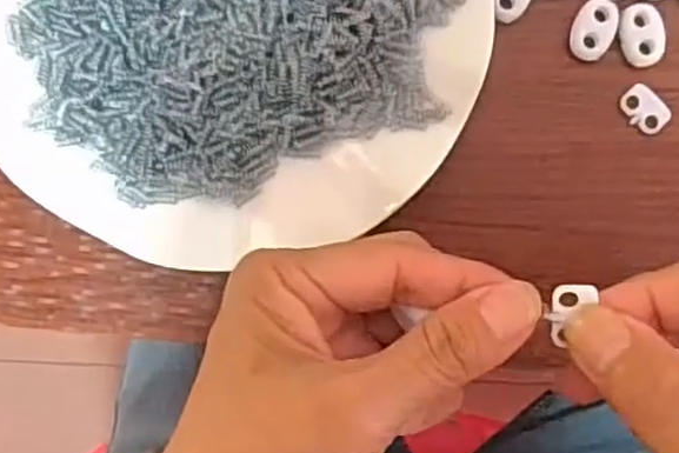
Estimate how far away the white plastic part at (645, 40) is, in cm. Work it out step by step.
Endpoints: (642, 3), (642, 68)
Actual size ≈ 2.4 cm
Size in the image = 68 - 3 = 65 px
Focal length ≈ 800 px
Depth = focal length · actual size / size in the image = 800 · 2.4 / 65 = 29.5 cm
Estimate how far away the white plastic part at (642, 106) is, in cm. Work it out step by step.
Endpoints: (625, 91), (663, 130)
Actual size ≈ 2.0 cm
Size in the image = √((663 - 625)² + (130 - 91)²) = 54 px
Depth = focal length · actual size / size in the image = 800 · 2.0 / 54 = 29.6 cm
